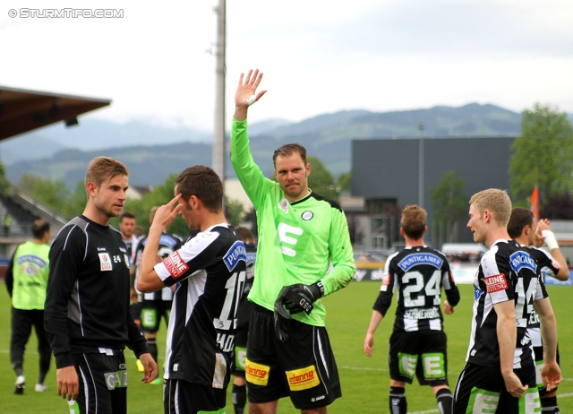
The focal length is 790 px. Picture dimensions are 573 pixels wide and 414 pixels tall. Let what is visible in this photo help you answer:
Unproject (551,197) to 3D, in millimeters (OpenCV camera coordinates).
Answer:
(26083, -924, 77688)

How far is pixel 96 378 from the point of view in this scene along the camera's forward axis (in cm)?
476

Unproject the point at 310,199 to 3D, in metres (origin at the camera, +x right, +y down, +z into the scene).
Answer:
(0.17, -0.06, 5.80)

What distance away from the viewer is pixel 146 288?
4.51 meters

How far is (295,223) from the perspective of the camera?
18.6ft

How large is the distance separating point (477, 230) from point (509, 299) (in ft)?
1.61

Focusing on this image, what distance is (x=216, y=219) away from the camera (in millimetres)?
4699

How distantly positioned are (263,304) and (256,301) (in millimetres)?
89

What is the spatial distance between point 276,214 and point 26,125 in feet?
122

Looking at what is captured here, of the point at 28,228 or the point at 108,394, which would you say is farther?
the point at 28,228

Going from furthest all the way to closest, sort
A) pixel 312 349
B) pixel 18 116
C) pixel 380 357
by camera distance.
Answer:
1. pixel 18 116
2. pixel 380 357
3. pixel 312 349

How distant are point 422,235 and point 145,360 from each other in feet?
12.0

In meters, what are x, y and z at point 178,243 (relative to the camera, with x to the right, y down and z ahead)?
(-1.49, 0.50, 10.92)

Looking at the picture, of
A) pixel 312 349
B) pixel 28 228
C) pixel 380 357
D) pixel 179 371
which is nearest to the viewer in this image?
pixel 179 371

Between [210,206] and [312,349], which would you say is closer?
[210,206]

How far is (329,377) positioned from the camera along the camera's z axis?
5559 millimetres

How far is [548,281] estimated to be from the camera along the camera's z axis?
117ft

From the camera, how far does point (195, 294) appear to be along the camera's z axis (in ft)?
14.9

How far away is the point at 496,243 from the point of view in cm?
497

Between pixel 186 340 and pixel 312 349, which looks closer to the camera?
pixel 186 340

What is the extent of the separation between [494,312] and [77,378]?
8.51ft

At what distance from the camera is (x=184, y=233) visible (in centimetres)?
5991

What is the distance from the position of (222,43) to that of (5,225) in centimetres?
3336
